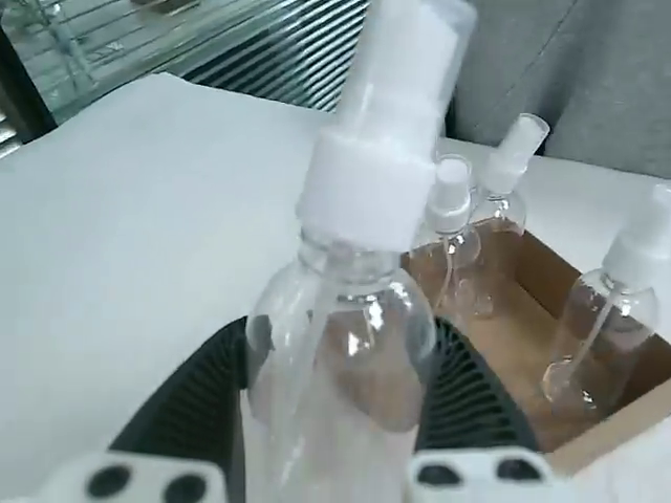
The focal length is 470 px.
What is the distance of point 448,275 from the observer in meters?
0.282

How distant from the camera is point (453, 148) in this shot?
51.5 centimetres

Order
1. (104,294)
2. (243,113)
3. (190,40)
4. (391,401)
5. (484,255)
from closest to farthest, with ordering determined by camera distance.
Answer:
(391,401)
(484,255)
(104,294)
(243,113)
(190,40)

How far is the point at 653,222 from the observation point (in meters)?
0.193

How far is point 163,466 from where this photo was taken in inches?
2.91

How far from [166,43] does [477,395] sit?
2.942 ft

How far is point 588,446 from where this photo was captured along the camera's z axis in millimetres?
258

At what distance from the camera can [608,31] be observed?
0.370 m

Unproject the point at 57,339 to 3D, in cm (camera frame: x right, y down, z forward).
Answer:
(-23.3, 7.0, 38.3)

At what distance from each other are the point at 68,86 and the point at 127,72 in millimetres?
101

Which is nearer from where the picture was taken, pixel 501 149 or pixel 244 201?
pixel 501 149

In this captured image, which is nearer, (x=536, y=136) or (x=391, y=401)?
(x=391, y=401)

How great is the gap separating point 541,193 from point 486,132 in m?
0.096

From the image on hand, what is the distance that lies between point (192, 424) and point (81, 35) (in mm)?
808

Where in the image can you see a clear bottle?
(346, 315)

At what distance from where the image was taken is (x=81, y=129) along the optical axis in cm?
65.0

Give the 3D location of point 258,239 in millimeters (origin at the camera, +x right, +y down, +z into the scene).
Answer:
(-82, -12, 444)

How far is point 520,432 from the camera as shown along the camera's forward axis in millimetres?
88
